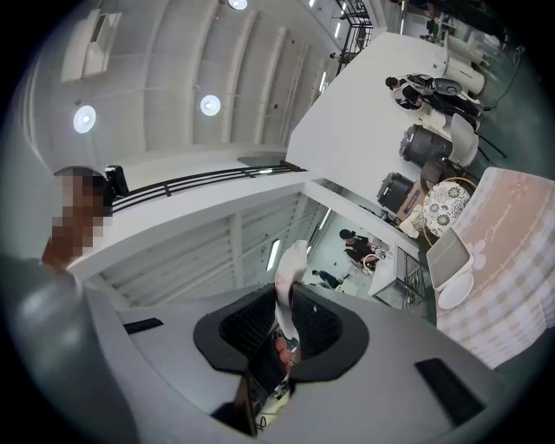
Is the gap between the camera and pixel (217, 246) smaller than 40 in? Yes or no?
No
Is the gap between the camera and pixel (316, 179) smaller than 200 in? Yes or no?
Yes
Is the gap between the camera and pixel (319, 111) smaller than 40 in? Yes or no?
No
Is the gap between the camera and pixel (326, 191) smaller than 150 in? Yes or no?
Yes
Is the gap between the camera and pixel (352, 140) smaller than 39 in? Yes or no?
No
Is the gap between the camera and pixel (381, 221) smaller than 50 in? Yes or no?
No
